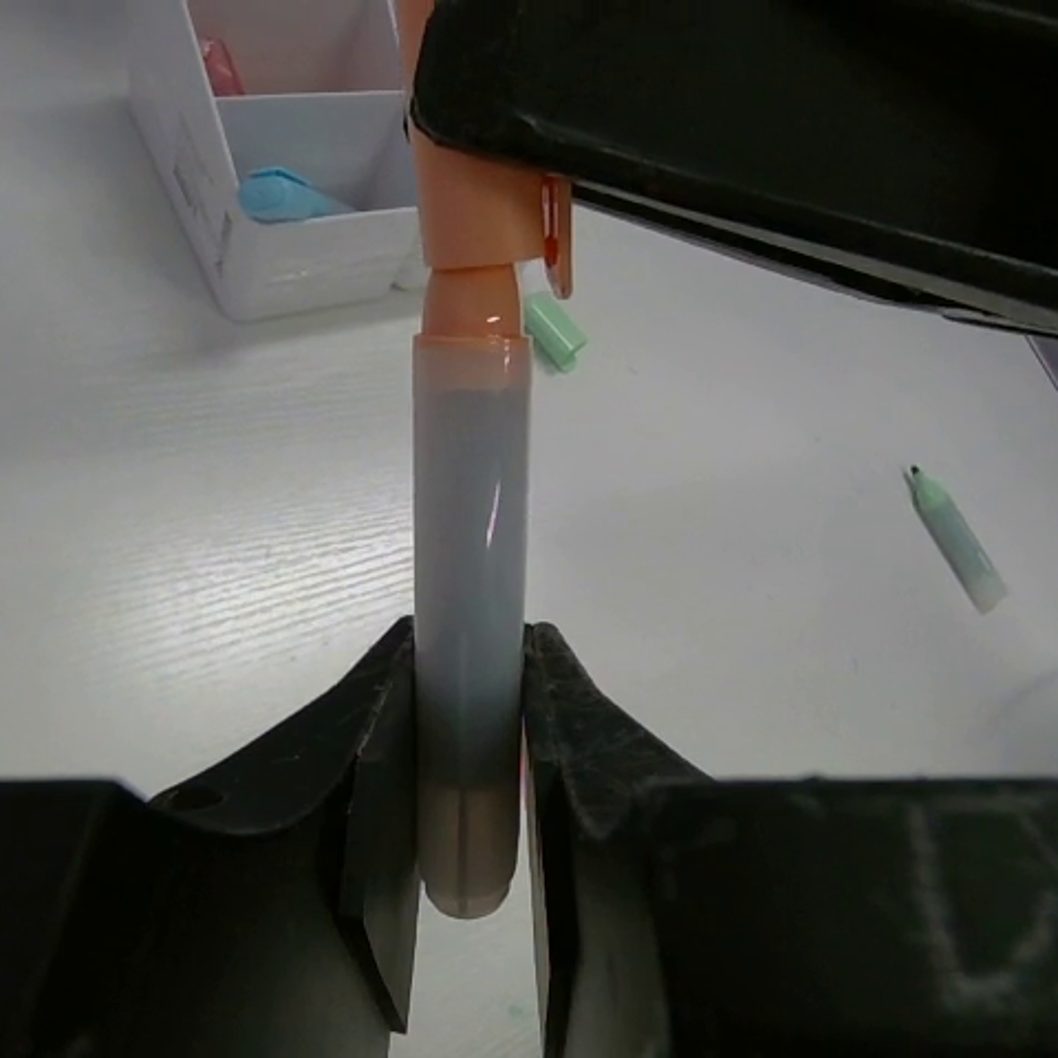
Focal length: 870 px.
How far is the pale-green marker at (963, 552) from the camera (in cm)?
56.9
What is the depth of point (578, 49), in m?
0.084
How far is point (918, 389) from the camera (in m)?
0.628
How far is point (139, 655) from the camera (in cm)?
33.6
